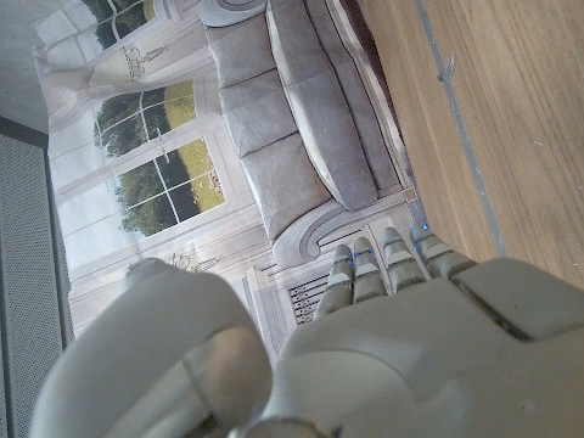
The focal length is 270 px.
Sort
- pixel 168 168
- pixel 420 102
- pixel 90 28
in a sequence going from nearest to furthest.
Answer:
1. pixel 420 102
2. pixel 168 168
3. pixel 90 28

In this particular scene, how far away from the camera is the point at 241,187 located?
2.089 feet

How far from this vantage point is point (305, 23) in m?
0.69

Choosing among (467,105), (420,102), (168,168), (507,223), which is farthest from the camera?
(168,168)

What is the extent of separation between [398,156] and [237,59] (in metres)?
0.47

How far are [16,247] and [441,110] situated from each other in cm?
155.4

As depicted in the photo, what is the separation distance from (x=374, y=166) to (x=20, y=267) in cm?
140.0

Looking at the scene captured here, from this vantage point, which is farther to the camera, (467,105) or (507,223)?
(467,105)

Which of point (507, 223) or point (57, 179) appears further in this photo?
point (57, 179)

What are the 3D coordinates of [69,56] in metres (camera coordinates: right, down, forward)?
(-0.595, -0.405, 0.859)

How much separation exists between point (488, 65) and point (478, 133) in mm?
61

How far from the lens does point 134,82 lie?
2.534 ft

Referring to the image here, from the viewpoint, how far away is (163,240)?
2.224 ft

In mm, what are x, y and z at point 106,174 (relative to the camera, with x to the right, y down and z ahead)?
(-428, -94, 715)

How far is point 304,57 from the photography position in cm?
65.3

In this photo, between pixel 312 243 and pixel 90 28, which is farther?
pixel 90 28

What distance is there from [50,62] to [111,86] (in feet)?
0.77

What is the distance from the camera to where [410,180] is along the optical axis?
544 millimetres

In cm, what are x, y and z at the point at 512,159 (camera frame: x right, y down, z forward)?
(18.7, -4.6, 20.5)

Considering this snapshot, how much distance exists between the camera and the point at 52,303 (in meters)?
1.22

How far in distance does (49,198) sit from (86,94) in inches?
31.55

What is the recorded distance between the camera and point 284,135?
616 millimetres

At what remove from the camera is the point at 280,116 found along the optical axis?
62.0 centimetres
